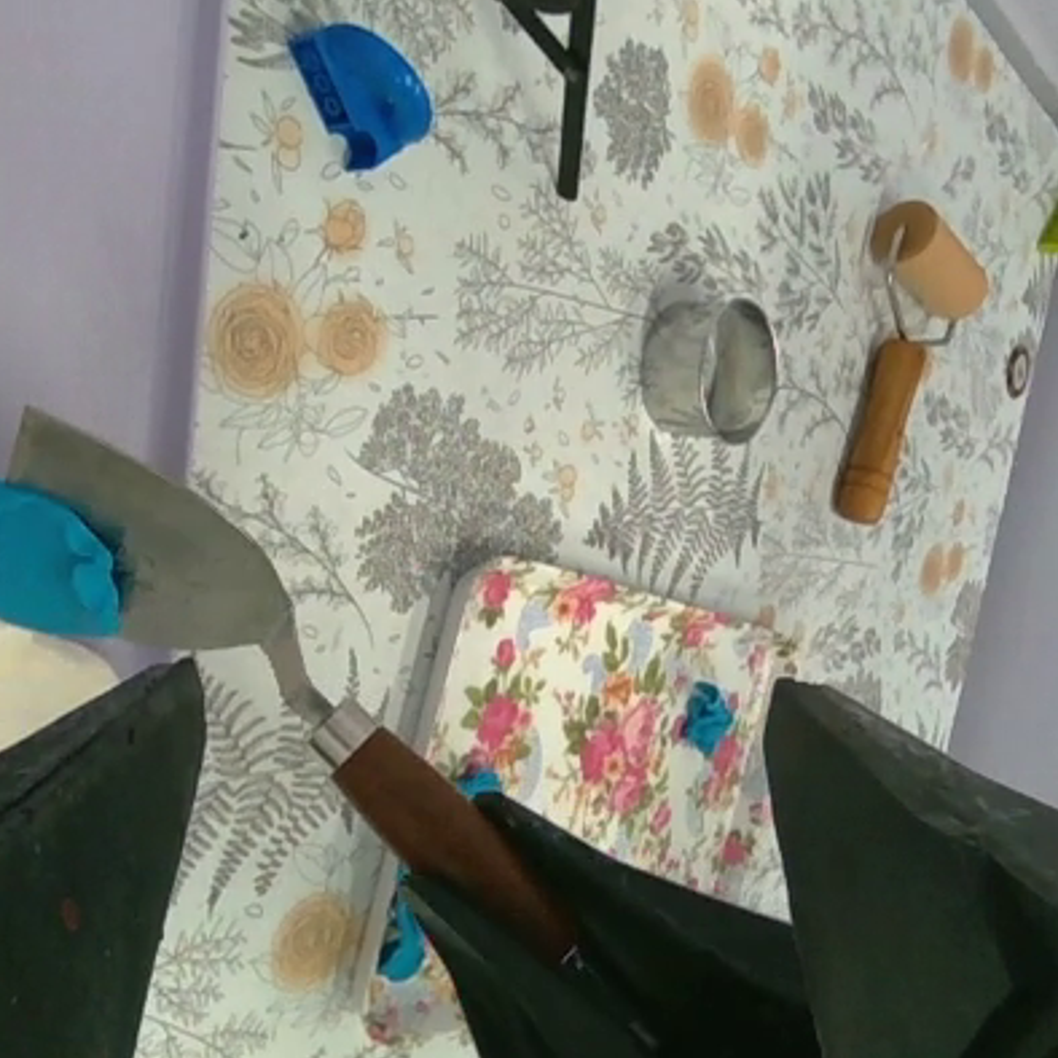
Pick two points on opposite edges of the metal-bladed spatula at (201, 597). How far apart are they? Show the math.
True span ≈ 16.5 cm
Opposite edges: (17, 446), (518, 857)
Apparent span = sqrt((518 - 17)^2 + (857 - 446)^2) = 648 px
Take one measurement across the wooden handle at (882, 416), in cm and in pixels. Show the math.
True span ≈ 11.6 cm
Opposite edges: (854, 522), (903, 343)
Apparent span = sqrt((903 - 854)^2 + (522 - 343)^2) = 186 px
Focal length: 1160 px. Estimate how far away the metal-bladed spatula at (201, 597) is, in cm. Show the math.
Distance = focal length * true span / apparent span = 1160 * 16.5 / 648 = 29.5 cm
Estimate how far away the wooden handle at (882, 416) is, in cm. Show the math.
Distance = focal length * true span / apparent span = 1160 * 11.6 / 186 = 72.3 cm
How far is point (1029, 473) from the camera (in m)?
0.95
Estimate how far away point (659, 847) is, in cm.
63.4
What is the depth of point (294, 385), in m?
0.41
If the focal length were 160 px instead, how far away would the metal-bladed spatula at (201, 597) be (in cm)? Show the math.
Distance = focal length * true span / apparent span = 160 * 16.5 / 648 = 4.1 cm
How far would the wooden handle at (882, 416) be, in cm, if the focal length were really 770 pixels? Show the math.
Distance = focal length * true span / apparent span = 770 * 11.6 / 186 = 48.0 cm
